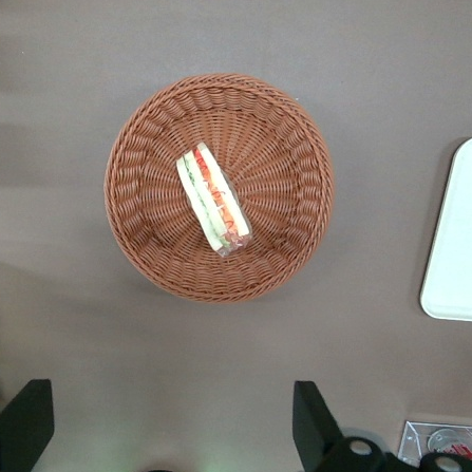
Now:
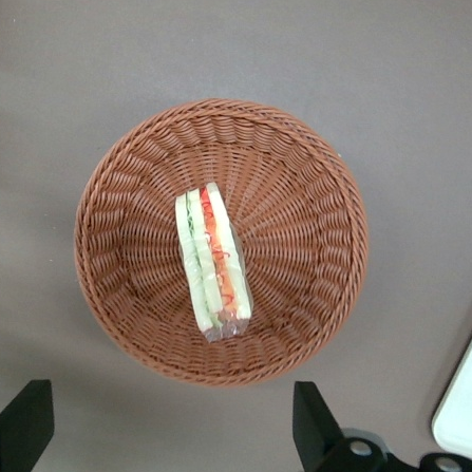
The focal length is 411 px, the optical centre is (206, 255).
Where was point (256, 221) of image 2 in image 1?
[241, 165]
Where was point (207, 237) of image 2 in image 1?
[205, 183]
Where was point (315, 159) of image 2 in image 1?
[275, 106]
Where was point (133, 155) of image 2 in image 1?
[136, 135]
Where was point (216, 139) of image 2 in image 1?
[197, 108]
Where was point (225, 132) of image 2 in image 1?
[202, 101]
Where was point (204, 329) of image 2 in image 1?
[217, 249]
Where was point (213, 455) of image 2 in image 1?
[251, 362]
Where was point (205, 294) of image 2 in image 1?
[212, 224]
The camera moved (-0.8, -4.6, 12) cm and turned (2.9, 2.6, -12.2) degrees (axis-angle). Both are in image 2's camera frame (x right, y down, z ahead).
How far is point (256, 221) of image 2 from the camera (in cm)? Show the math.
Match in image 1: (241, 165)
Lens distortion: small
Corrected for the turn = (241, 165) rotated by (-2.9, -2.6, 12.2) degrees = (238, 194)
Shift in y = 194 - 221 = -27 px
Pixels from centre = 194 - 255 = -61 px
Depth = (focal length × move down - pixels from centre × move ahead) / shift = (411 × (-4.6) - (-61) × 12) / (-27) = (-1890.6 - (-732)) / (-27) = -1158.6 / (-27) = 42.9 cm
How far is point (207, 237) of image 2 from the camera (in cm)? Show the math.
Match in image 1: (205, 183)
Lens distortion: small
Corrected for the turn = (205, 183) rotated by (-2.9, -2.6, 12.2) degrees = (199, 204)
Shift in y = 204 - 237 = -33 px
Pixels from centre = 204 - 255 = -51 px
Depth = (focal length × move down - pixels from centre × move ahead) / shift = (411 × (-4.6) - (-51) × 12) / (-33) = (-1890.6 - (-612)) / (-33) = -1278.6 / (-33) = 38.7 cm
